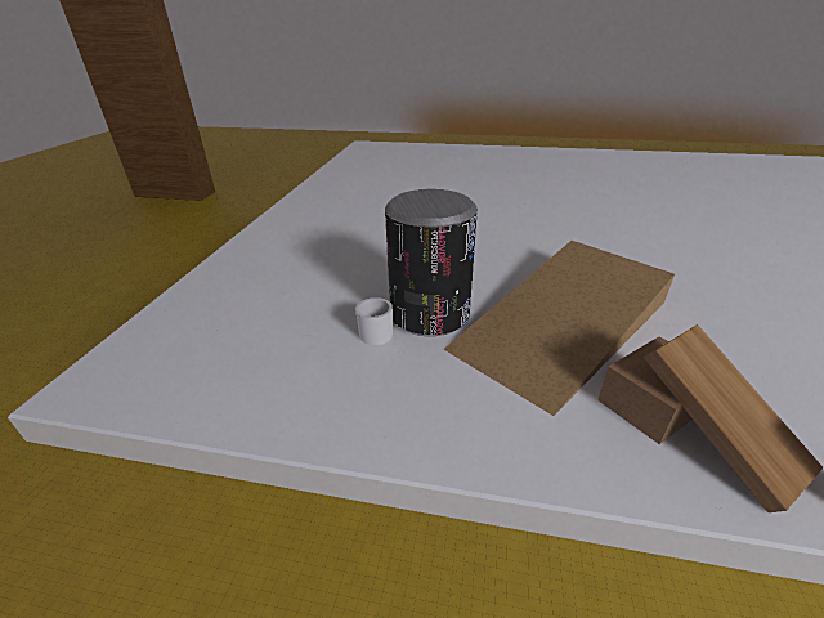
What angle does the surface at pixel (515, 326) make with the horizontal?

Approximately 9 degrees

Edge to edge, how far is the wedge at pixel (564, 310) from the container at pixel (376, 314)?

Approximately 4.7cm

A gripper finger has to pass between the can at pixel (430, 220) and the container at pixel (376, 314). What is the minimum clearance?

Approximately 0.4cm

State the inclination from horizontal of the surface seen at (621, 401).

Approximately 90 degrees

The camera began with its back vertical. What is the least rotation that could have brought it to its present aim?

Approximately 34 degrees

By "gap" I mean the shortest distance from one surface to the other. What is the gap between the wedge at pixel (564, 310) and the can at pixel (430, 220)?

Approximately 0.6cm

